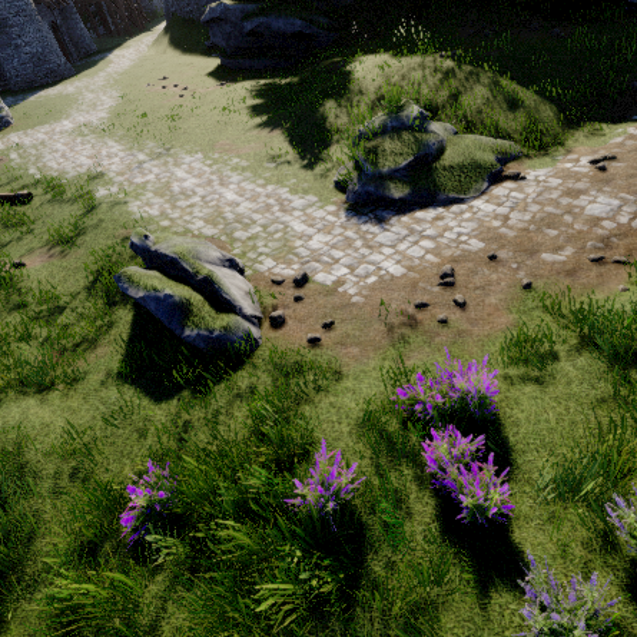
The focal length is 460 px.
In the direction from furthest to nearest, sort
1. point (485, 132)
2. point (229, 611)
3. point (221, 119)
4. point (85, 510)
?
1. point (221, 119)
2. point (485, 132)
3. point (85, 510)
4. point (229, 611)

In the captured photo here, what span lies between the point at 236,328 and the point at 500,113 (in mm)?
9409

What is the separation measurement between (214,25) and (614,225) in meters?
24.5

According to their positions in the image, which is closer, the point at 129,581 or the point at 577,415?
the point at 129,581

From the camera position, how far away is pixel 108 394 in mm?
6773

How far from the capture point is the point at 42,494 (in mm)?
5389

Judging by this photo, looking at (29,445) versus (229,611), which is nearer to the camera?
(229,611)

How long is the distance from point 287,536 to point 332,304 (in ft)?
13.3

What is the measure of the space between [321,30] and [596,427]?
76.5 feet

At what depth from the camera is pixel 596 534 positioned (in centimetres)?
364

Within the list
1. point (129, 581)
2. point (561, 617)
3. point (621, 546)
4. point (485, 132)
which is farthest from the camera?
point (485, 132)

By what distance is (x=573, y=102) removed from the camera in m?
11.7

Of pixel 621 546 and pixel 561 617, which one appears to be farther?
pixel 621 546

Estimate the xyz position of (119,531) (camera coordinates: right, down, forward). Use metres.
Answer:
(-2.11, 2.28, 5.04)

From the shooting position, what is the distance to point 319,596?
13.2ft

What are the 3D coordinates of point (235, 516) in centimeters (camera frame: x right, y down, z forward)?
(-81, 197, 464)

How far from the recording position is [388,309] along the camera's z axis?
7235 millimetres

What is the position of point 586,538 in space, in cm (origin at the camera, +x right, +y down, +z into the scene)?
(223, 183, 369)

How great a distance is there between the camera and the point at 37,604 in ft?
15.0

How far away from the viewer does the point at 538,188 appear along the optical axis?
9.28 metres

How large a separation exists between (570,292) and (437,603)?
4.53 meters

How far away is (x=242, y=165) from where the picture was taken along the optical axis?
1335 cm

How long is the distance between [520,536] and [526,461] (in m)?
0.79
